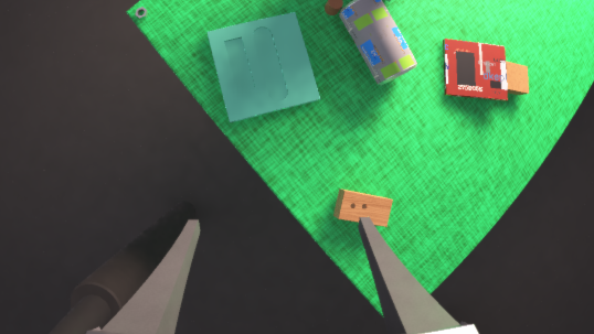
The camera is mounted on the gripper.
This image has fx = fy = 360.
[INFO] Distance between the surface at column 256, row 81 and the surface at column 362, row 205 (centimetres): 22.7
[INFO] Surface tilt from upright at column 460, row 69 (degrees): 76
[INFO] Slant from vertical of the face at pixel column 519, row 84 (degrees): 89
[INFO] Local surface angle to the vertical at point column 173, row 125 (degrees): 90
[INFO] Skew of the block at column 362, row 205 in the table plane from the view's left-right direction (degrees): 12
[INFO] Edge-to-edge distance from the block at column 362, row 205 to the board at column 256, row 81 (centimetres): 13.0
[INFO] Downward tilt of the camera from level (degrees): 81
